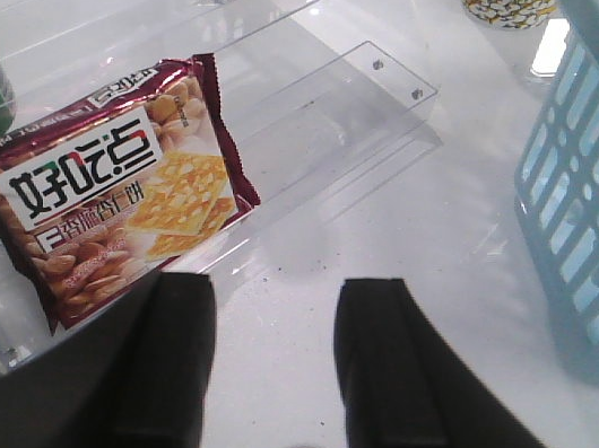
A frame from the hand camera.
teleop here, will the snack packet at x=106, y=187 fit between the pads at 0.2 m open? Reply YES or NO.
YES.
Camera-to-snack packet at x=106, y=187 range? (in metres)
0.29 m.
